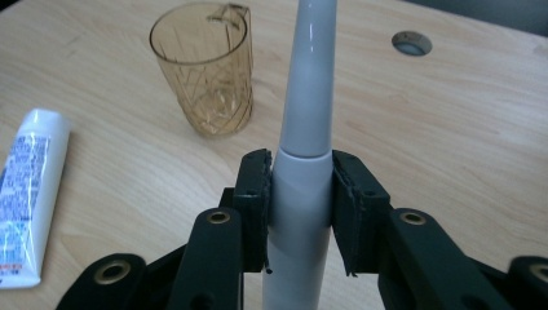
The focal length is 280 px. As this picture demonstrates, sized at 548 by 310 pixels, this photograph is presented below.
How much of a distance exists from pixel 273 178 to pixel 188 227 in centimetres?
17.7

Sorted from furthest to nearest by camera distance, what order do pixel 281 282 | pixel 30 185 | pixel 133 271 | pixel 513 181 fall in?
1. pixel 513 181
2. pixel 30 185
3. pixel 281 282
4. pixel 133 271

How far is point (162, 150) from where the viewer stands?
0.928 ft

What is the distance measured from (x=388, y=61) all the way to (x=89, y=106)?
0.352m

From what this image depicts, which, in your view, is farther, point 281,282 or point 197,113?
point 197,113

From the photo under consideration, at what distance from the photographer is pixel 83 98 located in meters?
0.322

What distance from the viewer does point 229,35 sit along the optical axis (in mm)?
262

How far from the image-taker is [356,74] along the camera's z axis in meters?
0.329

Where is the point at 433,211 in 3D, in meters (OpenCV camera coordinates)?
(0.139, 0.049, 0.243)

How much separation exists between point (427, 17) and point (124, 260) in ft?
1.480

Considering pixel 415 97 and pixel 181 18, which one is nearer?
pixel 181 18

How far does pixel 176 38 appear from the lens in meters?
0.248

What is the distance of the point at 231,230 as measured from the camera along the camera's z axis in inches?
2.59

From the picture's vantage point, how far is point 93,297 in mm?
51

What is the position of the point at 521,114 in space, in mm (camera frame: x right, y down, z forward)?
(261, -43, 293)

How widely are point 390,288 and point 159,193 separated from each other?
0.233 metres

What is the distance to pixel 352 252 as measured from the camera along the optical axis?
0.077m

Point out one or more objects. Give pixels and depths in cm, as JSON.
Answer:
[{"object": "electric toothbrush", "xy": [304, 129], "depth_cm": 8.2}]
